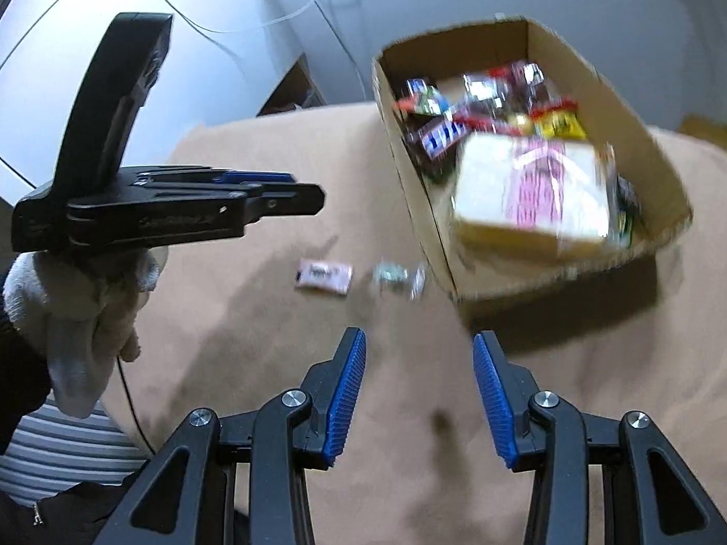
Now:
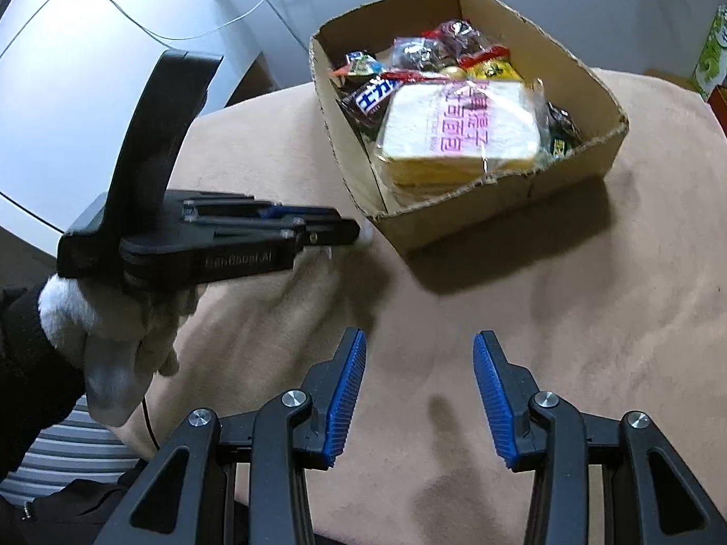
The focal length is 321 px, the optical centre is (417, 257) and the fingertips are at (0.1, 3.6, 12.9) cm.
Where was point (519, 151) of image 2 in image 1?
[590, 230]
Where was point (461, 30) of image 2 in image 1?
[534, 79]
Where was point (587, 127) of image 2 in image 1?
[650, 207]
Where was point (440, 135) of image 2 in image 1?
[516, 203]
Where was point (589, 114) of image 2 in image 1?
[654, 194]
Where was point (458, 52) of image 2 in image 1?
[528, 101]
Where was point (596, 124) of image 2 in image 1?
[660, 206]
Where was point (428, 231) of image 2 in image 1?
[498, 306]
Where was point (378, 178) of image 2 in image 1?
[440, 230]
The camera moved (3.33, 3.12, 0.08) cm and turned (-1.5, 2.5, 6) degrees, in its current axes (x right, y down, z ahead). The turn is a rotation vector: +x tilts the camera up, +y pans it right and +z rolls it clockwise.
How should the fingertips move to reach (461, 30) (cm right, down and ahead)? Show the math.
Same point in image 1: (534, 79)
Lens distortion: too large to triangulate
Depth ≈ 22.9 cm
Right of the camera ≈ 3.9 cm
Down from the camera ≈ -19.9 cm
Offset = (right, down, depth) − fingertips = (3.9, -19.9, 22.9) − (0.1, 3.6, 12.9) = (3.8, -23.5, 10.0) cm
Would closing now pinch that exact spot? no
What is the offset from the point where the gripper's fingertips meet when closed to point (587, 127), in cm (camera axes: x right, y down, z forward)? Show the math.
Same point in image 1: (650, 207)
Lens distortion: too large to triangulate
Depth ≈ 18.6 cm
Right of the camera ≈ 11.8 cm
Down from the camera ≈ -8.9 cm
Offset = (right, down, depth) − fingertips = (11.8, -8.9, 18.6) − (0.1, 3.6, 12.9) = (11.7, -12.5, 5.7) cm
Would closing now pinch that exact spot? no
